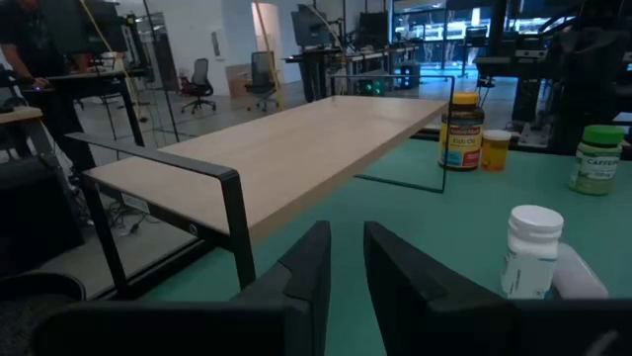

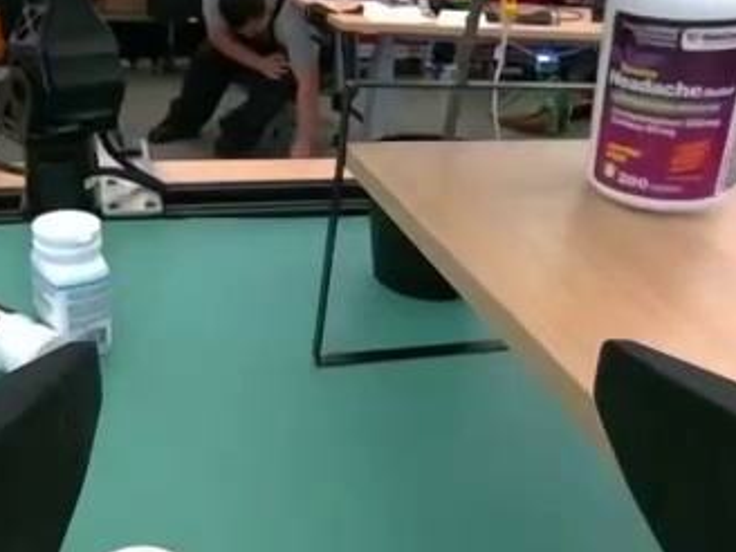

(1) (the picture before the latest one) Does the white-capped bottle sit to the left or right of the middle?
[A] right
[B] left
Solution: A
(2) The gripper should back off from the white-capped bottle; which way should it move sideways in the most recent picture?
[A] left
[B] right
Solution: B
